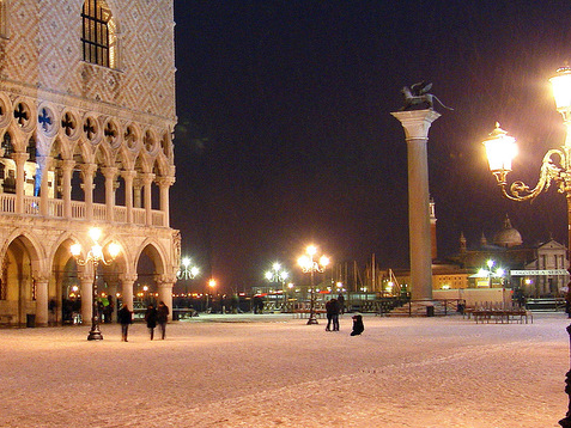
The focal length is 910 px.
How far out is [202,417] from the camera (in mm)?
9558

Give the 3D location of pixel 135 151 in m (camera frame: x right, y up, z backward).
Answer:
(-6.44, 2.71, -38.81)

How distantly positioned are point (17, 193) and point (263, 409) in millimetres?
25843

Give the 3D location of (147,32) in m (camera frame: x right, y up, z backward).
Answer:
(-6.12, 8.06, -39.96)

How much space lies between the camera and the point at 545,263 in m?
80.0

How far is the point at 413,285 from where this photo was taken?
40740 mm

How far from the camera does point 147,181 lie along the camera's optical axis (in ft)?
131

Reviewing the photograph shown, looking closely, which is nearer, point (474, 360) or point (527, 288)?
point (474, 360)

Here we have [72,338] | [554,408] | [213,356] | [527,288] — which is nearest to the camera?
[554,408]

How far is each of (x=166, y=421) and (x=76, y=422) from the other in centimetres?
91

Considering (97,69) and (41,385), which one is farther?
(97,69)

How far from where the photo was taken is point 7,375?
14.0 m

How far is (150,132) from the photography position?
130ft

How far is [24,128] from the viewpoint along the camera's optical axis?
3383cm

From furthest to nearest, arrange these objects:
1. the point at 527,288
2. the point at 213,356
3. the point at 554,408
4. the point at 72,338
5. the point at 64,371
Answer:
the point at 527,288 → the point at 72,338 → the point at 213,356 → the point at 64,371 → the point at 554,408

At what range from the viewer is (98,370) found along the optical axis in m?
15.1

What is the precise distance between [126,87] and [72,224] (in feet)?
22.0

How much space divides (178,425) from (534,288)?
2686 inches

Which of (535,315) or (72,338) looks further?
(535,315)

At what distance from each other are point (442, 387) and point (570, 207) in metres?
4.73

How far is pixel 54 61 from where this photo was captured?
35416mm

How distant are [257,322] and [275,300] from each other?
65.3 ft

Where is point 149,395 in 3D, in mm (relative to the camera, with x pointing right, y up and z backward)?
(-1731, -2293, -11535)
